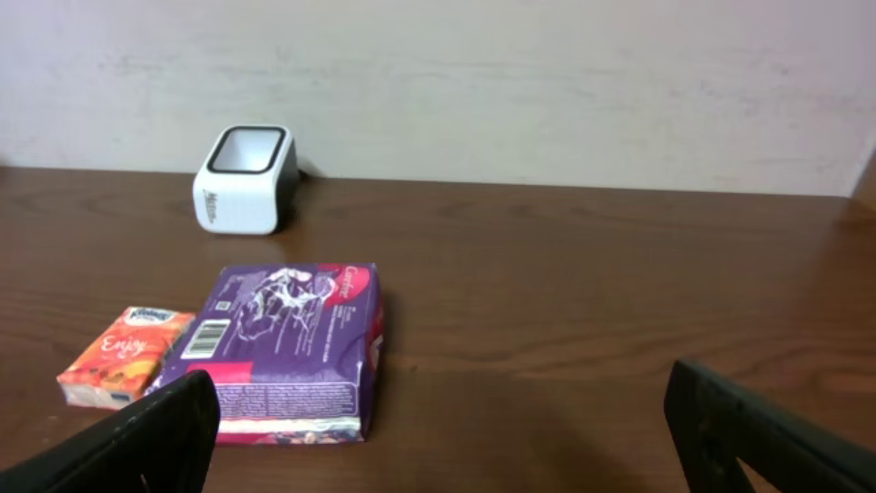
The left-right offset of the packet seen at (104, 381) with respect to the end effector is 0.202 meters to the left.
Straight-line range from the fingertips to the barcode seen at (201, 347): 0.214 meters.
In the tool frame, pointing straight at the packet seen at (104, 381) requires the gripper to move down.
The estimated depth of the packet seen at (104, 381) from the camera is 0.268 meters.
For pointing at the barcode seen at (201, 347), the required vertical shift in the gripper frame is down.
